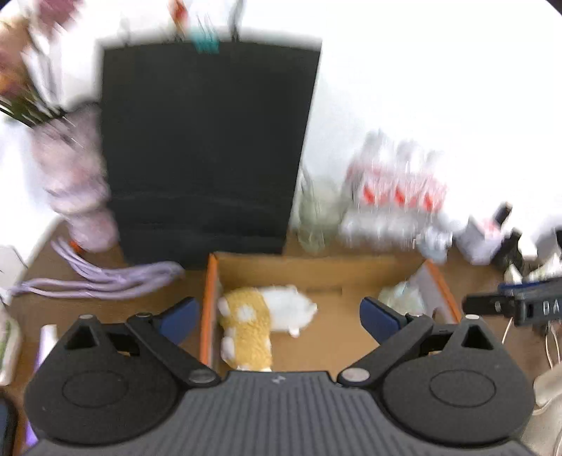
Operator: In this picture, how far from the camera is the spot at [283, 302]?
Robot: 0.310 metres or so.
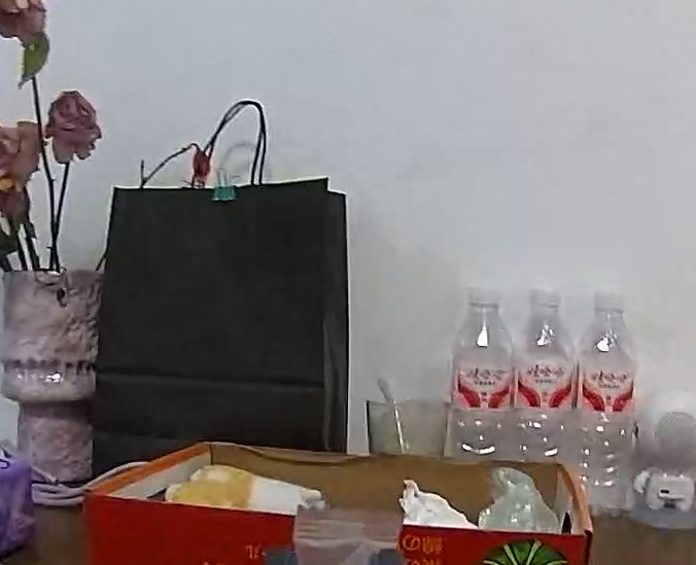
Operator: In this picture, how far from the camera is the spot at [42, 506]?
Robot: 0.684 metres or so.
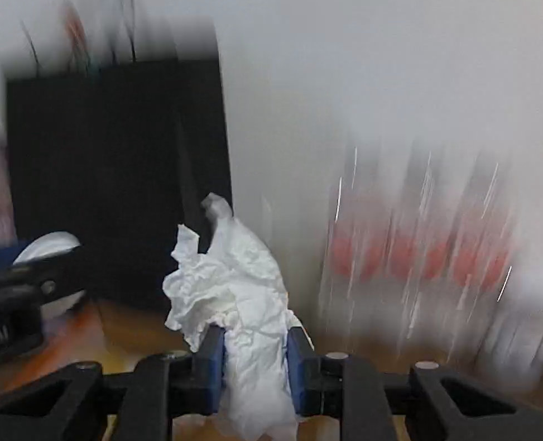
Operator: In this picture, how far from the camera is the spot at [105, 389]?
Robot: 0.080 metres or so.
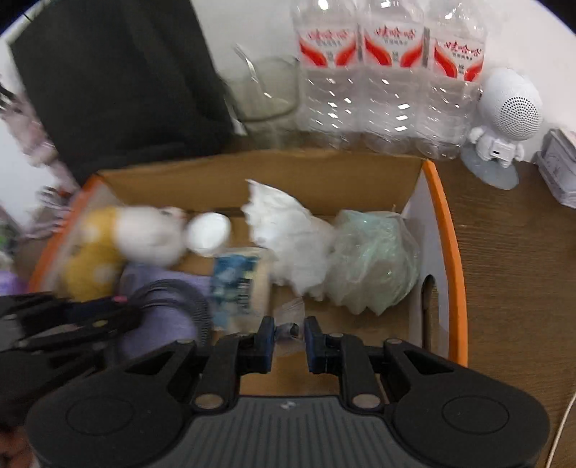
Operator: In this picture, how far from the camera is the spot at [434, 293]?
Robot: 0.148 metres or so.
